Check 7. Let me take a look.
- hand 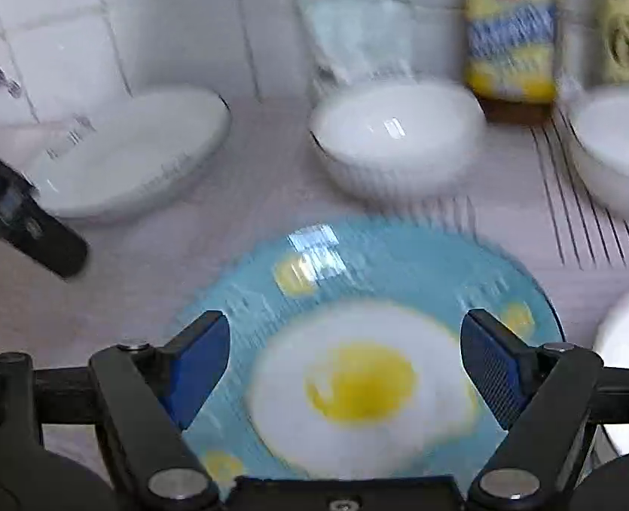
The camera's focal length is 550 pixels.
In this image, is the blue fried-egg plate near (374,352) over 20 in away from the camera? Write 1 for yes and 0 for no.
0
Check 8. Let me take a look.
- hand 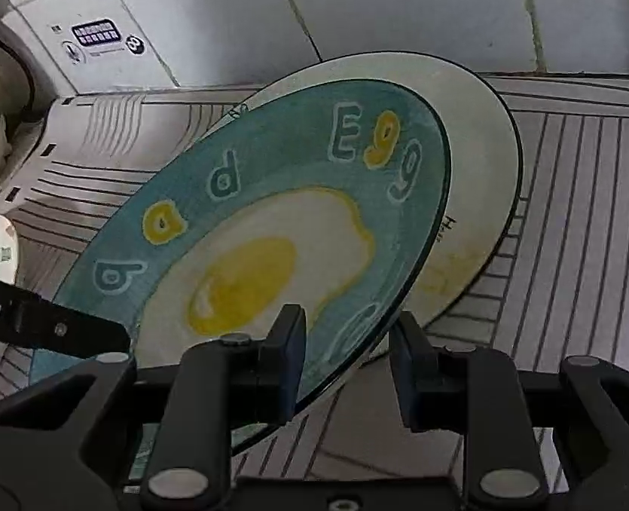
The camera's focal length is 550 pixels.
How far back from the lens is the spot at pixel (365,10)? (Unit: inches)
11.5 in
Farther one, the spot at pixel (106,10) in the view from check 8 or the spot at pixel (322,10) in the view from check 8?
the spot at pixel (106,10) in the view from check 8
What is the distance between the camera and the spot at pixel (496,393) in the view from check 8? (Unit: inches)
3.2 in
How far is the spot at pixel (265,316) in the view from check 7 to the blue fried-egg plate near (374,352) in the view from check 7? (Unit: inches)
2.4 in
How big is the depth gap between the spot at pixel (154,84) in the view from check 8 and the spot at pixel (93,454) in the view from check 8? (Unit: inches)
14.1 in
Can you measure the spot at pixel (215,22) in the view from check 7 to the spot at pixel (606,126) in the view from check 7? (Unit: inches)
13.1 in
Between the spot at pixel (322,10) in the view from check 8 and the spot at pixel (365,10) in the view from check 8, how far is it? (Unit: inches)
1.1 in
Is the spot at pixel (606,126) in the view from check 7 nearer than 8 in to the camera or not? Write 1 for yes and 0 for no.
0
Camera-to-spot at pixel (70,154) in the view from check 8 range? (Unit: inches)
16.8 in
